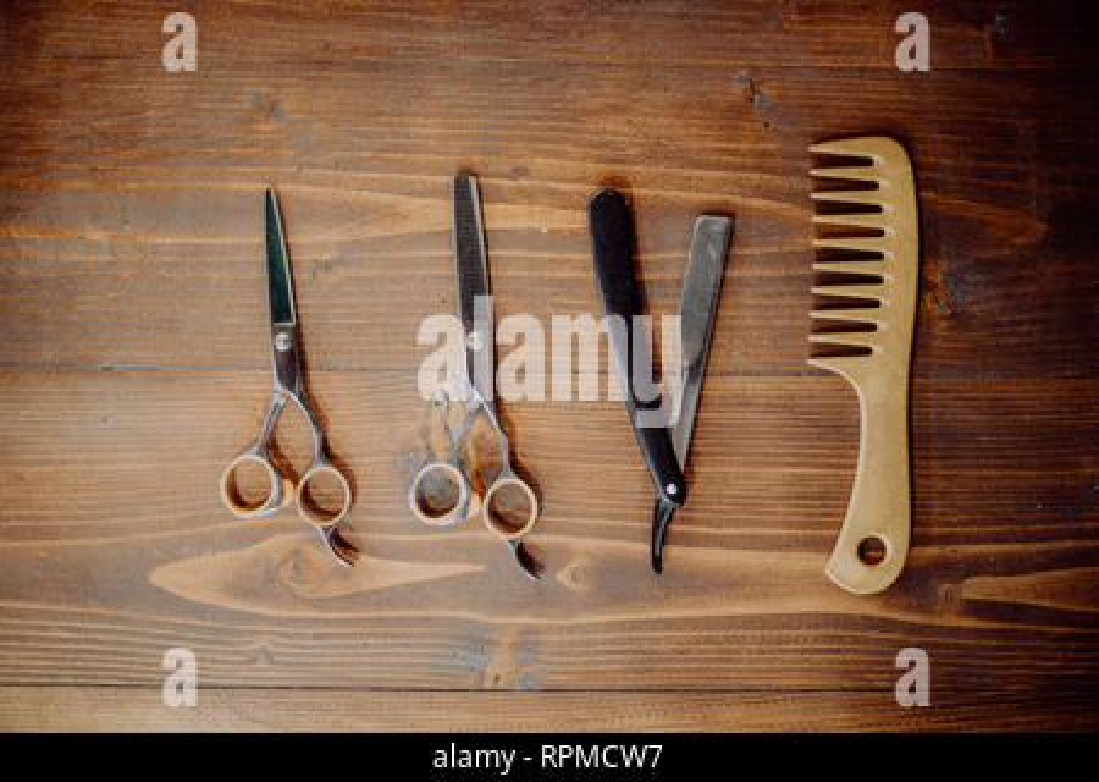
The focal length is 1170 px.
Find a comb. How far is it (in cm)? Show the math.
Location: (873, 348)
Edges: (868, 138), (873, 592)
Size in pixels = √((873 - 868)² + (592 - 138)²) = 454 px
Actual size ≈ 19.7 cm
Depth = focal length × actual size / size in pixels = 1170 × 19.7 / 454 = 50.8 cm
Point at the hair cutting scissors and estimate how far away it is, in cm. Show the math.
Location: (477, 401)
Edges: (462, 177), (526, 573)
Size in pixels = √((526 - 462)² + (573 - 177)²) = 401 px
Actual size ≈ 17.3 cm
Depth = focal length × actual size / size in pixels = 1170 × 17.3 / 401 = 50.5 cm
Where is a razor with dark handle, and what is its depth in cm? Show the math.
Location: (628, 348)
Edges: (599, 191), (658, 568)
Size in pixels = √((658 - 599)² + (568 - 191)²) = 382 px
Actual size ≈ 16.4 cm
Depth = focal length × actual size / size in pixels = 1170 × 16.4 / 382 = 50.2 cm
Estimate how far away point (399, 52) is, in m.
0.514
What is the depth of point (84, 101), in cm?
51.7
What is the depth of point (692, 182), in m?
0.513
